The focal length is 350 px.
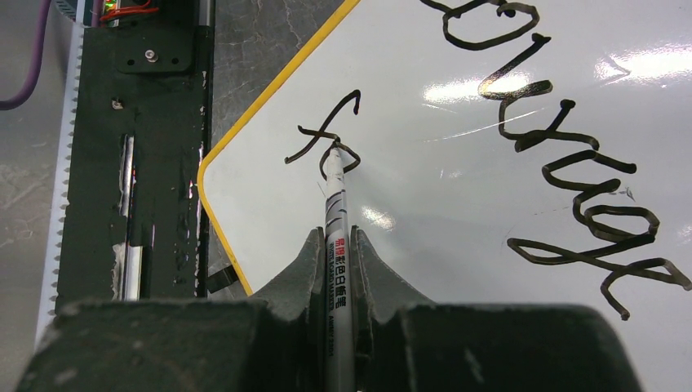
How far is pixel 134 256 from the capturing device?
294 mm

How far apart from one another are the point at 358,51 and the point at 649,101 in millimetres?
117

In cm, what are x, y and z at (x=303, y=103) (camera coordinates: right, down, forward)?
(-2.3, -5.2, 19.7)

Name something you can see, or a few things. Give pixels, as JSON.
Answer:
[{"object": "marker", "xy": [334, 193]}]

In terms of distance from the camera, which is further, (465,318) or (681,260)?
(681,260)

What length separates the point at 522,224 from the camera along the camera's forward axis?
5.72 inches

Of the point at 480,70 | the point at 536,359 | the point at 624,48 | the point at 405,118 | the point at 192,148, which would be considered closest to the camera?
the point at 536,359

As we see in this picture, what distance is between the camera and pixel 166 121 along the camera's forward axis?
1.033 feet

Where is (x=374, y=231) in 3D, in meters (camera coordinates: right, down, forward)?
(0.016, 0.018, 0.188)

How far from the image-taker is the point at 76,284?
0.287m

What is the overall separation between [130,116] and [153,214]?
0.304 feet

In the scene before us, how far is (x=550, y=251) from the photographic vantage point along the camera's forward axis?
14.1 centimetres

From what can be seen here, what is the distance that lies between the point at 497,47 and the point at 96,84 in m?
0.341

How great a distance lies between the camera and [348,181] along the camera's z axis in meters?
0.190

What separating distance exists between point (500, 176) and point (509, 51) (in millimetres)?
49

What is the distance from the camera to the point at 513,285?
0.152 meters

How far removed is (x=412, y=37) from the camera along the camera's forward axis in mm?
156

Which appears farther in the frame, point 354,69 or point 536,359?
point 354,69
